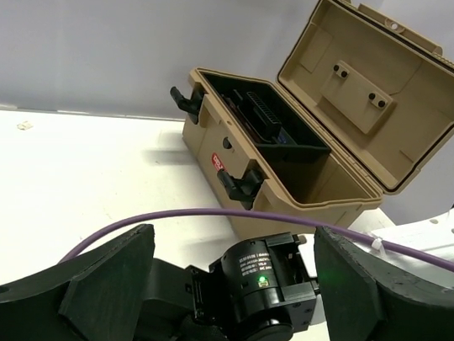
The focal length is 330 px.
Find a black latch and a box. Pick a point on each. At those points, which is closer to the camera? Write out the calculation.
Black latch: pixel (244, 189), depth ~ 54.8 cm
Box: pixel (365, 99), depth ~ 67.0 cm
Compare the depths: 54.8 < 67.0
Closer: black latch
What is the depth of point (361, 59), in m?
0.68
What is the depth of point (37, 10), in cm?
60.8
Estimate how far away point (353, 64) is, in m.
0.70
